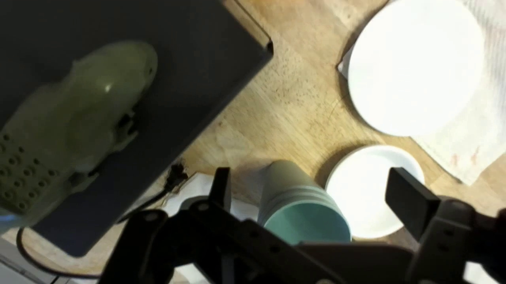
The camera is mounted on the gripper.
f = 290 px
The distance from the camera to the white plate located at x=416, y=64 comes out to 379mm.
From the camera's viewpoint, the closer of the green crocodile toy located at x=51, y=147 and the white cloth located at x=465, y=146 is the green crocodile toy.
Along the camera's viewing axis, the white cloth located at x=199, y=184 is 417mm out.
